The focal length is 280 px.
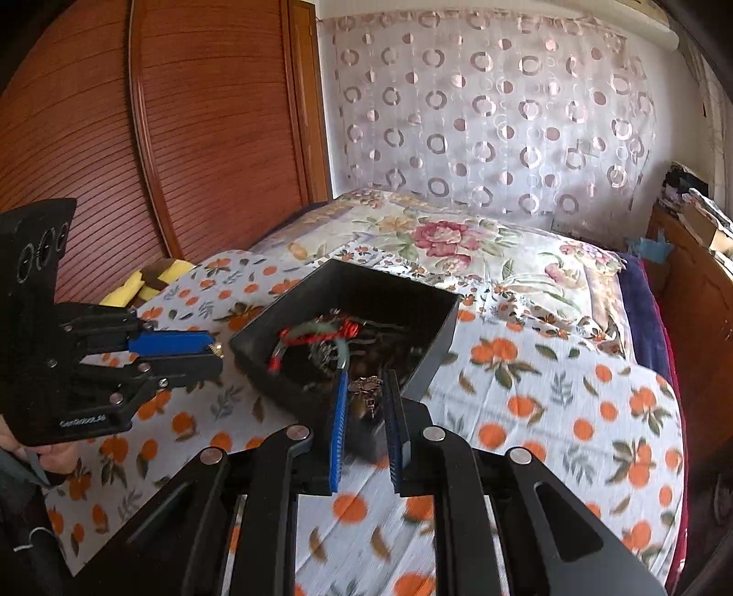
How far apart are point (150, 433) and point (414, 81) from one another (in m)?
2.14

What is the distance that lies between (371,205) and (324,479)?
4.184ft

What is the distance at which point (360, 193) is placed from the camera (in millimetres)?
1330

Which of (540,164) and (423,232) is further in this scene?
(540,164)

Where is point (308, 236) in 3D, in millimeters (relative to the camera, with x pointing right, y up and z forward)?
(-203, 260, 970)

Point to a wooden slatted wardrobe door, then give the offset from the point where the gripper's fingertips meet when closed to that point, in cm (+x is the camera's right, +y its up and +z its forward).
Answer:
[183, 138], offset (-59.2, 59.3, 51.8)

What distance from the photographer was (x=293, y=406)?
178 mm

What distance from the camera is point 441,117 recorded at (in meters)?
1.52

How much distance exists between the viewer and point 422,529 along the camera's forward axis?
12.9cm

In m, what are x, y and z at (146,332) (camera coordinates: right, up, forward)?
(-0.138, -0.015, 0.139)

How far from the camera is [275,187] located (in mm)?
1098

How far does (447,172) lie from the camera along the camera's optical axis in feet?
5.76

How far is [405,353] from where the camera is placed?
21.8cm

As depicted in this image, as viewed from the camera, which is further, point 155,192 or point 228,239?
point 228,239

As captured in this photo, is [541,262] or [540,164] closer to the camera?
[541,262]

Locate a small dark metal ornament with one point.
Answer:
(366, 389)

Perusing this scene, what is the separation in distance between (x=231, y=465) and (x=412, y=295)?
187mm

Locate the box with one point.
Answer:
[275,361]

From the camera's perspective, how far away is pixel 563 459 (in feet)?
0.47

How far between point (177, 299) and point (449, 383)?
0.37 meters
